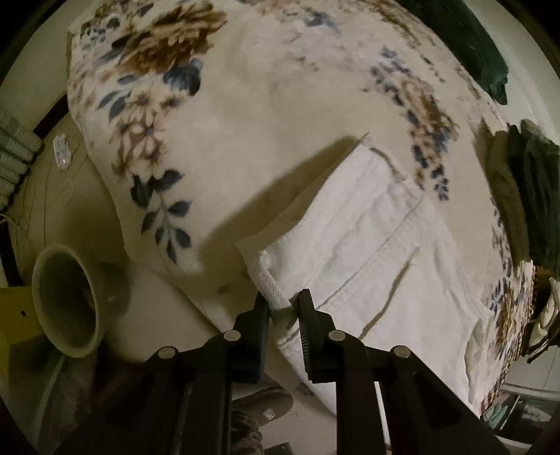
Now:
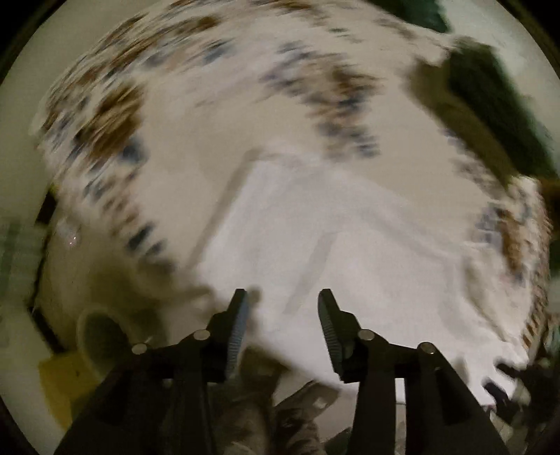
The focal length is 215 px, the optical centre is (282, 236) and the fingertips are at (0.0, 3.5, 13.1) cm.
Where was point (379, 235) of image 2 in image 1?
[437, 280]
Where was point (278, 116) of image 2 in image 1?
[377, 115]
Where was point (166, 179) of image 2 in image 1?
[221, 123]
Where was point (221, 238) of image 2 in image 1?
[303, 223]
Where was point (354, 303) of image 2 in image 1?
[399, 340]
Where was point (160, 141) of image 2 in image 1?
[228, 77]
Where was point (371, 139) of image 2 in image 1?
[445, 181]
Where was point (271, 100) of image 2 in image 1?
[371, 95]
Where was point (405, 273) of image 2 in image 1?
[440, 324]
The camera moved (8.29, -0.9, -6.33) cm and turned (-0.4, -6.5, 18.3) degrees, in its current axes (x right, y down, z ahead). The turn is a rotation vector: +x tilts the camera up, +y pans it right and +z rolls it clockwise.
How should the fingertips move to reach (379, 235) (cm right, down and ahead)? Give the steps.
Match in image 1: (437, 280)
Lens distortion: too large to triangulate
Depth by eye ≈ 23.1 cm
Right of the camera ≈ 11.3 cm
Down from the camera ≈ -0.1 cm
From the fingertips = (right, down, depth) - fingertips = (11.3, -0.1, 23.1) - (0.0, 3.5, 13.1) = (11.3, -3.6, 10.0) cm
Between the fingers? no
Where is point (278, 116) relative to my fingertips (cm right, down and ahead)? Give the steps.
Match in image 1: (377, 115)
Lens distortion: too large to triangulate
Depth by eye ≈ 23.2 cm
Right of the camera ≈ -0.4 cm
Down from the camera ≈ -14.7 cm
From the fingertips = (right, down, depth) - fingertips = (-0.4, -14.7, 23.2) - (0.0, 3.5, 13.1) = (-0.4, -18.2, 10.1) cm
Between the fingers? no
